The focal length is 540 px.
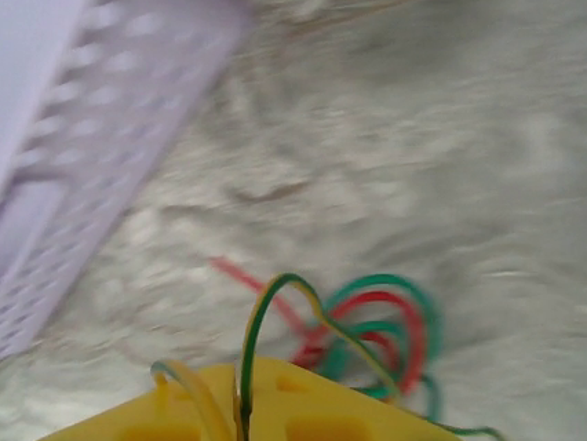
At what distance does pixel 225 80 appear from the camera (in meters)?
0.22

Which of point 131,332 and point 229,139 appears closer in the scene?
point 229,139

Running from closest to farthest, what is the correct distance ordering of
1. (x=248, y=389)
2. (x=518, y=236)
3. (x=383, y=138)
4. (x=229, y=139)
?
(x=248, y=389), (x=518, y=236), (x=383, y=138), (x=229, y=139)

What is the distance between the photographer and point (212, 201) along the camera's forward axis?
223mm

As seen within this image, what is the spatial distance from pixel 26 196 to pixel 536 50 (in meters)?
0.17

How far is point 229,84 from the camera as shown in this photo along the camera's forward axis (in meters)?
0.22

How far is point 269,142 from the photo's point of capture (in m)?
0.21

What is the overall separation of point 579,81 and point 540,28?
0.02 m

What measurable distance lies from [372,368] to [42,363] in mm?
211

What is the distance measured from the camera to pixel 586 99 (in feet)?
0.49

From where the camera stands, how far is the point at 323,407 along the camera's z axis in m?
0.08

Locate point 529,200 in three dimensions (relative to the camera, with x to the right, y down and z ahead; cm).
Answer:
(6.6, -0.6, 15.7)

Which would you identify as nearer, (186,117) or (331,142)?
(331,142)

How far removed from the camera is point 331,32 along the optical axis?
18.8cm

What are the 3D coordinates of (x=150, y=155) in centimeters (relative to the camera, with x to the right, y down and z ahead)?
(-6.2, -2.8, 22.7)

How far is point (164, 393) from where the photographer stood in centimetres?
7.9

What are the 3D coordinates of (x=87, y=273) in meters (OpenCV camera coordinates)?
(-0.108, 0.028, 0.276)

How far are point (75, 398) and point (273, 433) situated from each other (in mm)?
256

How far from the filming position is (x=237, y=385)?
8.3cm

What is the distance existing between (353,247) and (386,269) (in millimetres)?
14

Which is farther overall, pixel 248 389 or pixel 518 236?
pixel 518 236

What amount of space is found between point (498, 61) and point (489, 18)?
0.01 meters

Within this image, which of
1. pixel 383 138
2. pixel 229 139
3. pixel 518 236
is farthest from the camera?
pixel 229 139
